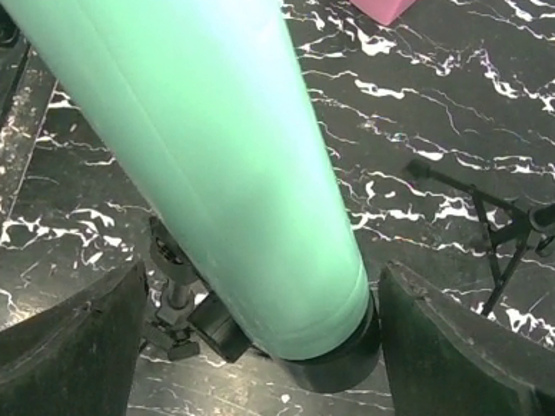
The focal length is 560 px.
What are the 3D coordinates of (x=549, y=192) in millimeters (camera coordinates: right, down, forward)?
(279, -16, 577)

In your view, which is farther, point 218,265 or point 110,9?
point 218,265

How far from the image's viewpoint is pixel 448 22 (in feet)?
2.021

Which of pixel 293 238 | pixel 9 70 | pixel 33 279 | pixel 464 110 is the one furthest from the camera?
pixel 464 110

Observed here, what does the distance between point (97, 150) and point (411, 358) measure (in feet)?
1.405

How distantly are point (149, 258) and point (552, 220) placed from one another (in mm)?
329

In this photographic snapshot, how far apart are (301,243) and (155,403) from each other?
37.6 centimetres

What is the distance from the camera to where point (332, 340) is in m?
0.129

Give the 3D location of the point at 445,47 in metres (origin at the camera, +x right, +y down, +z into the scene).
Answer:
(0.181, -0.173, 0.605)

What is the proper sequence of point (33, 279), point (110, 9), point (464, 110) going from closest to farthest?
point (110, 9) → point (33, 279) → point (464, 110)

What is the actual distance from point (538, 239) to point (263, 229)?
1.380ft

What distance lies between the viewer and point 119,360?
12.3 centimetres

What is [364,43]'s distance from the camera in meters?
0.585

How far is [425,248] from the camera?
1.739 feet

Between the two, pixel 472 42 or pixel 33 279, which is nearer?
pixel 33 279

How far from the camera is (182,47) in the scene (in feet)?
0.278

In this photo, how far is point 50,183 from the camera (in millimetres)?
476

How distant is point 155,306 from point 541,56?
498mm

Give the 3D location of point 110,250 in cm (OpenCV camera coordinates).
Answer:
(-14.0, 3.6, 47.0)

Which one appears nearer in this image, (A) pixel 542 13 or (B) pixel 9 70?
(B) pixel 9 70

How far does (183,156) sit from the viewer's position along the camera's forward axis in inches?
3.75

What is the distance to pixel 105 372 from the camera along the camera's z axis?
112 mm

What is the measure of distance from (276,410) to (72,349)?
39.5 cm
